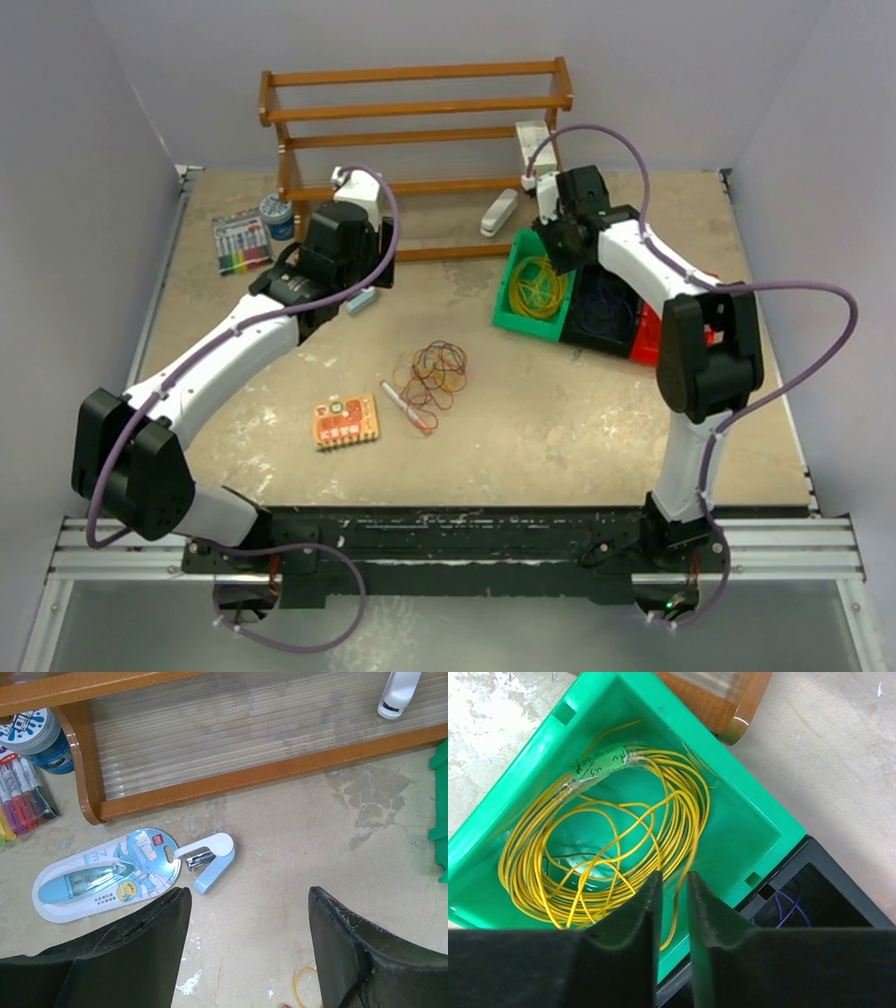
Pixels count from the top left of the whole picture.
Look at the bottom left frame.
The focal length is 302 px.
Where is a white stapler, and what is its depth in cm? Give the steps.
Pixel: (398, 693)
Opposite edges: (384, 687), (411, 698)
Span in pixels = √((411 − 384)² + (698 − 687)²) = 29 px
Real span ≈ 3.1 cm
Depth = focal length × real span ÷ span in pixels = 302 × 3.1 ÷ 29 = 32.3 cm
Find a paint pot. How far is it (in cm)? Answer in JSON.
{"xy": [33, 732], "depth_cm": 30.0}
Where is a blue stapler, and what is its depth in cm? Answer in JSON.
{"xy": [209, 857], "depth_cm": 32.7}
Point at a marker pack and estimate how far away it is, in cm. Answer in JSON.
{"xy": [1, 805], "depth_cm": 34.3}
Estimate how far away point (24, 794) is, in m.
0.35
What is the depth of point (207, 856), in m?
0.33
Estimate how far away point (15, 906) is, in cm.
33.4
